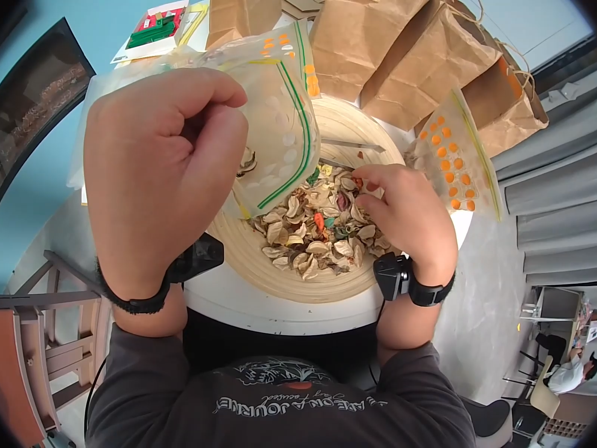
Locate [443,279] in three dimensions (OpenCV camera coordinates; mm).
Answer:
(153, 58, 202)

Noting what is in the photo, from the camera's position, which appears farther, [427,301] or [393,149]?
[393,149]

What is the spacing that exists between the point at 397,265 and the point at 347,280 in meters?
0.076

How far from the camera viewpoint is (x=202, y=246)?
159mm

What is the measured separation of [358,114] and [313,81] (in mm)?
108

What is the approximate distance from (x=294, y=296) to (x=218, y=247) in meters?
0.128

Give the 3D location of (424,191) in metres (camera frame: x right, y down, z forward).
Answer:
(0.123, -0.032, 0.198)

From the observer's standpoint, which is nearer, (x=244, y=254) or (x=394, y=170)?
(x=394, y=170)

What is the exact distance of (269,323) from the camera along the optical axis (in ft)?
0.968

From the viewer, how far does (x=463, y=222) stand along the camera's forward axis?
0.401 metres

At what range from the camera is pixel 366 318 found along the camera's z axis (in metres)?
0.325

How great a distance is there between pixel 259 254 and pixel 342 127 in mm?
224

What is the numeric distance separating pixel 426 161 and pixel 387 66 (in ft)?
0.521

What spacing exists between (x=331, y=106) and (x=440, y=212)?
0.228 meters

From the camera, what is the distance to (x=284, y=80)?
0.177m

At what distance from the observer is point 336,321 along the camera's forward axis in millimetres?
314

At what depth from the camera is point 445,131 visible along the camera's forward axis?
0.806ft

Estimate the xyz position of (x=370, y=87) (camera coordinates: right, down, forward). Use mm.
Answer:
(125, -238, 334)

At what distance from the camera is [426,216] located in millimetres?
191

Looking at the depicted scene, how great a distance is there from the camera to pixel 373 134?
0.325 meters
